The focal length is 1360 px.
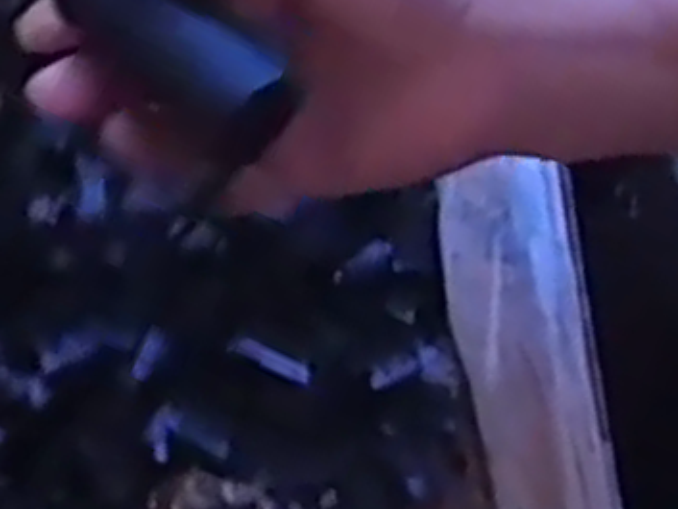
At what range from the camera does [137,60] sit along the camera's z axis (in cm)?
34.7

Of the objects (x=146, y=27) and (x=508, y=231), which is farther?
(x=508, y=231)

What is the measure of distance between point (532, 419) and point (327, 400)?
66 mm

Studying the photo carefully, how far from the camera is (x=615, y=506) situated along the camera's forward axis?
42.2 centimetres

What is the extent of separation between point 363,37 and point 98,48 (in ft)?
0.216

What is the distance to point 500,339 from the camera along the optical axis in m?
0.440

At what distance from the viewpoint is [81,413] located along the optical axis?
1.486 ft

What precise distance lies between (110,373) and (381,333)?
0.287 feet

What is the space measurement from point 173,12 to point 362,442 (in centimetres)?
16.3

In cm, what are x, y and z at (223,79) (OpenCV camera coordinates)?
(-2.7, -4.3, 34.0)

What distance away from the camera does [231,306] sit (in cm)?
44.9

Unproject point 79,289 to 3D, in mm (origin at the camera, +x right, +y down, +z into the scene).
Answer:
(-80, 11, 448)

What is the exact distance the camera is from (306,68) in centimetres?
35.3

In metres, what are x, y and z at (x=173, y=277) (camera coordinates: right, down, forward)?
(-0.052, 0.007, 0.449)

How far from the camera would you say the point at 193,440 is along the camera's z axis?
0.450 m

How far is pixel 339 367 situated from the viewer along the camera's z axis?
1.460ft

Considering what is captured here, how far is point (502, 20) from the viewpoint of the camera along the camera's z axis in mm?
340

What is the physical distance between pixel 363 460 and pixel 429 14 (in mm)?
161
